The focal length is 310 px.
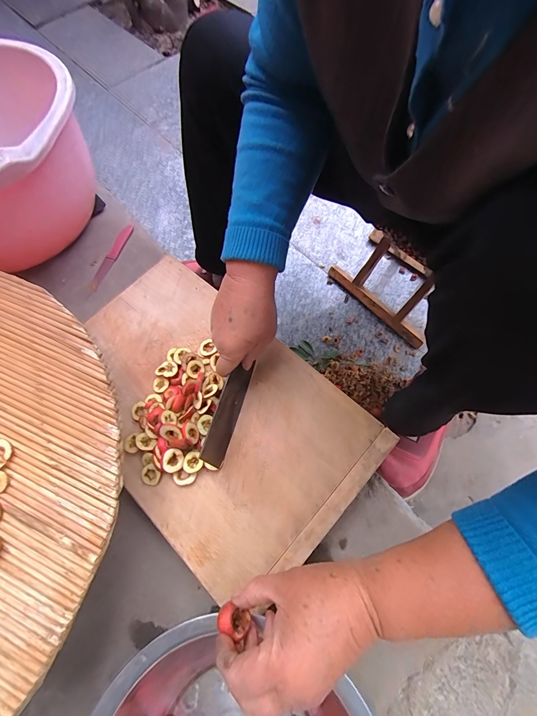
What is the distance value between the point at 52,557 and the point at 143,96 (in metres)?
1.468

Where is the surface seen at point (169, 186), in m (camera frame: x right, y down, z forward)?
(-0.302, -0.524, 0.955)

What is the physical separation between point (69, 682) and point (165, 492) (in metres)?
0.216

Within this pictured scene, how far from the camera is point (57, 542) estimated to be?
29.0 cm

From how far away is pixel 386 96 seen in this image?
0.239 metres

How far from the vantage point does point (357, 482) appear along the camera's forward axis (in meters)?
0.387

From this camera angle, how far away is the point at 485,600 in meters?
0.216

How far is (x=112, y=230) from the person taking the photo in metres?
0.626

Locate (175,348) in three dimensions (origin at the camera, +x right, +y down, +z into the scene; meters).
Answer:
(-0.137, -0.014, 0.463)

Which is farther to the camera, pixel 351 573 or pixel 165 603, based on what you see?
pixel 165 603

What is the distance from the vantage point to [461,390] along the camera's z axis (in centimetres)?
31.5

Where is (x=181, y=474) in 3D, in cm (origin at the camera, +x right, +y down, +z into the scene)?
(-11.0, 14.7, 39.5)

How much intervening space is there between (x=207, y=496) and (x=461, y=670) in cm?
33.3

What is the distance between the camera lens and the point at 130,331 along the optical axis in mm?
487

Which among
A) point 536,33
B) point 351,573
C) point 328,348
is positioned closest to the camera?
point 536,33

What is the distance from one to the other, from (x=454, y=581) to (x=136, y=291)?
532 millimetres

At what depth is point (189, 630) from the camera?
30.4 cm

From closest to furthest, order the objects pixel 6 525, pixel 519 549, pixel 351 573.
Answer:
1. pixel 519 549
2. pixel 351 573
3. pixel 6 525

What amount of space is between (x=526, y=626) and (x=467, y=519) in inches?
2.64

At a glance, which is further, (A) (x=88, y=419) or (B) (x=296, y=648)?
(A) (x=88, y=419)

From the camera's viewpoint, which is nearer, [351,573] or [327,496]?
[351,573]

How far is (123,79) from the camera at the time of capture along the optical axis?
1.221 meters

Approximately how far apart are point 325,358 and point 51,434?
1.674 ft
